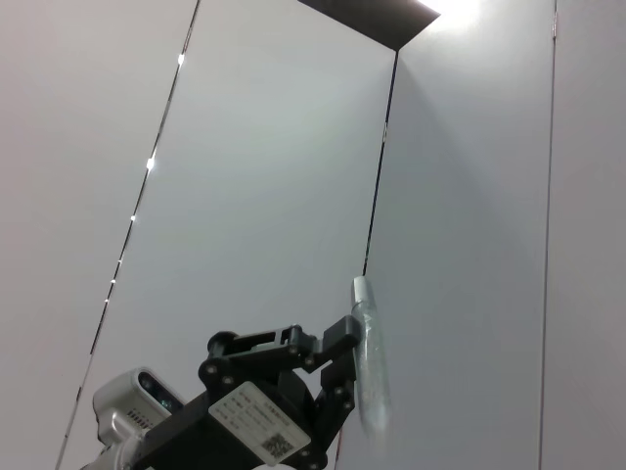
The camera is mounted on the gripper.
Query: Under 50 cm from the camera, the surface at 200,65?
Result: no
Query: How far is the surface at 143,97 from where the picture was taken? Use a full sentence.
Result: Looking through the camera, the surface at 143,97 is about 95.2 cm away.
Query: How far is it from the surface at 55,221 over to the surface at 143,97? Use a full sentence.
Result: The surface at 55,221 and the surface at 143,97 sit about 24.5 cm from each other.
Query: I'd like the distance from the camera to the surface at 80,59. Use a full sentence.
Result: The range from the camera to the surface at 80,59 is 92.3 cm.
